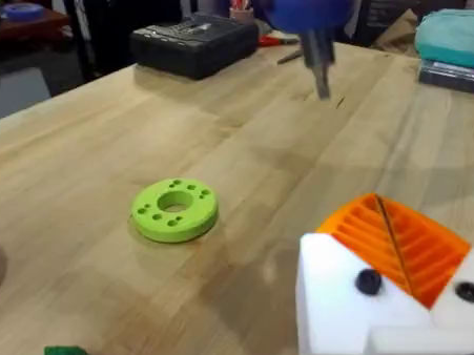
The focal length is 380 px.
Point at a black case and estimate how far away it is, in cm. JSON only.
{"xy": [192, 47], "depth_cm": 69.4}
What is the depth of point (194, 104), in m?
0.64
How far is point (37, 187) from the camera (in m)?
0.45
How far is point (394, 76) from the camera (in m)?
0.80
